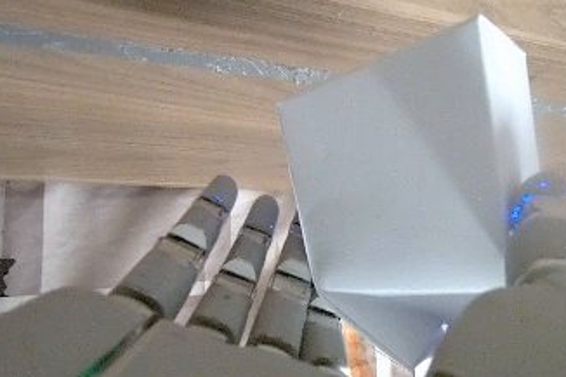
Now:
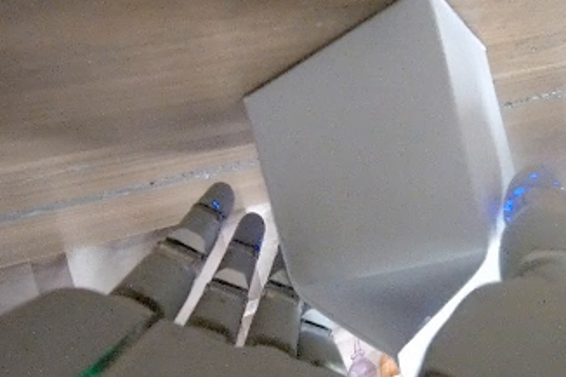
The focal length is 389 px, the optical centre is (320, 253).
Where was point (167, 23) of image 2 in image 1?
out of view
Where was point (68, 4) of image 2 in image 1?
out of view
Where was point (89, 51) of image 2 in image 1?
out of view
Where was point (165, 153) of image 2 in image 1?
out of view
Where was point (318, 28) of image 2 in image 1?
out of view
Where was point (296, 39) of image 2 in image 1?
out of view
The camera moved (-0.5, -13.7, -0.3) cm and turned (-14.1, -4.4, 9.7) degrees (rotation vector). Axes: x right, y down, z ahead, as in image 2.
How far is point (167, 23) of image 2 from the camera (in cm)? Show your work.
Same point in image 1: out of view, so can't triangulate
Estimated depth ≈ 9.9 cm
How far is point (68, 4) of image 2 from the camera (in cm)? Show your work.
Same point in image 1: out of view, so can't triangulate
Estimated depth ≈ 8.3 cm
